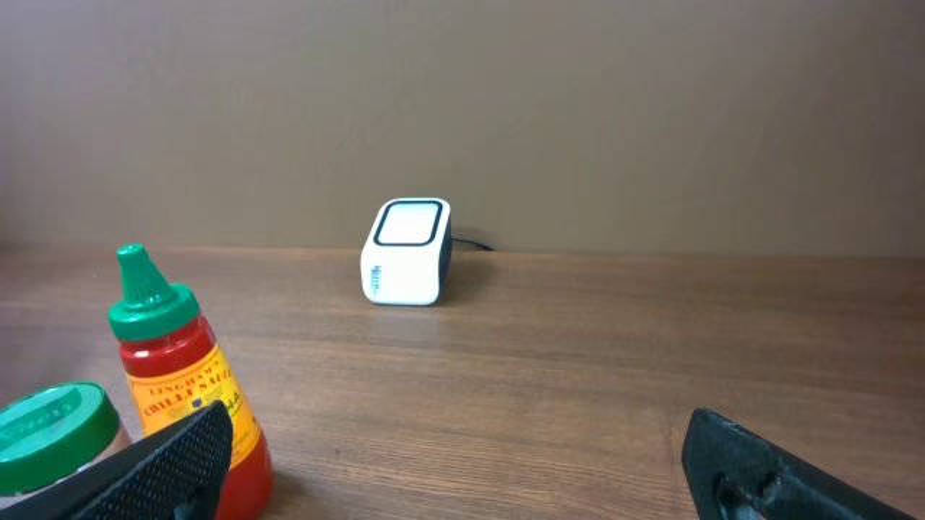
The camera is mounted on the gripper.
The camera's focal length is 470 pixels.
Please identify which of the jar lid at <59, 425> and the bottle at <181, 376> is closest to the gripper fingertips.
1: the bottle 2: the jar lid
1: the bottle
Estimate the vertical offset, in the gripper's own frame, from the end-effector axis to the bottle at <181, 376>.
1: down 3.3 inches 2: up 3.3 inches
1: down 3.3 inches
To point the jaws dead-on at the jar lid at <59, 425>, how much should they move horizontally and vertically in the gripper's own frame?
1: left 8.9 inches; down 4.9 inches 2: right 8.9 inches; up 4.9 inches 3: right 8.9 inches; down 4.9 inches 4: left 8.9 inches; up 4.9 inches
1: left 8.9 inches; down 4.9 inches
